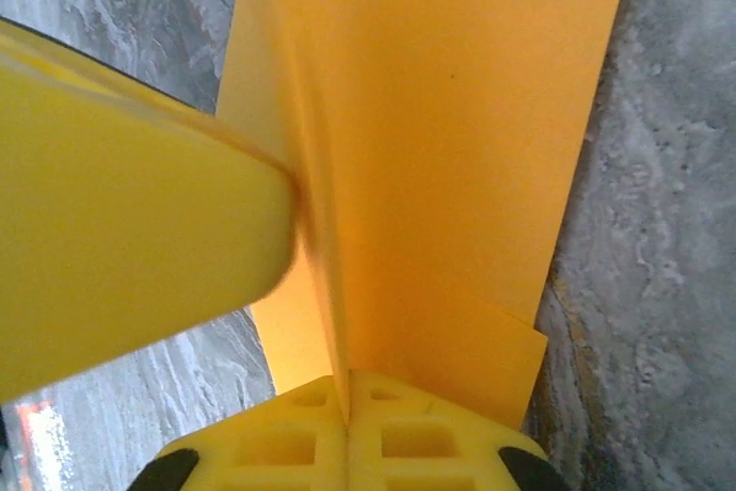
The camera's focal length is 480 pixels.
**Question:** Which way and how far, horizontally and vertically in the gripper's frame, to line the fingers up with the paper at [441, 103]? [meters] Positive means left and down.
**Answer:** (-0.016, -0.054)

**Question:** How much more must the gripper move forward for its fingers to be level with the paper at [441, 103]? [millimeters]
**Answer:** 14

